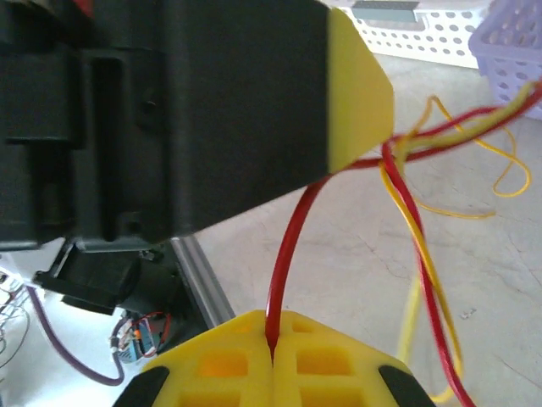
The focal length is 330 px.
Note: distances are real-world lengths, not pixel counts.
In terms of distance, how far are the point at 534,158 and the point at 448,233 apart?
0.088 metres

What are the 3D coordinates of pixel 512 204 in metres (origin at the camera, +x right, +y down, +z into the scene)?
(0.191, 0.000, 0.256)

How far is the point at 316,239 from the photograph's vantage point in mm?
344

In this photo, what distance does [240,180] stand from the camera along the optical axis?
6.8cm

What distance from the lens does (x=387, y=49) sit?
397 millimetres

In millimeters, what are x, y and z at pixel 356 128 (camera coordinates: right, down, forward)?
(20, -17, 73)

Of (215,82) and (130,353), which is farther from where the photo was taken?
(130,353)

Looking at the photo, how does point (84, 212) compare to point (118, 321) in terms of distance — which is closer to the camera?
point (84, 212)

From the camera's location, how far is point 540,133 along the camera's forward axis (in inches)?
10.56

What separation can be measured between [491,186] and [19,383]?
71.0 centimetres

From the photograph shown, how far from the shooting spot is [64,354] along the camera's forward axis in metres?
0.309

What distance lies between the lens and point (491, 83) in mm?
270

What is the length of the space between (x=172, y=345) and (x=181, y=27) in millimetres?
391

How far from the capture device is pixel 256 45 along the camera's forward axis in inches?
2.57

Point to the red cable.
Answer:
(287, 247)

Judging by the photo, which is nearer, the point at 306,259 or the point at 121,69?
the point at 121,69

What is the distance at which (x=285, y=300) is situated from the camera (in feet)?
1.087

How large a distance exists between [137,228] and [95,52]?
0.036 meters
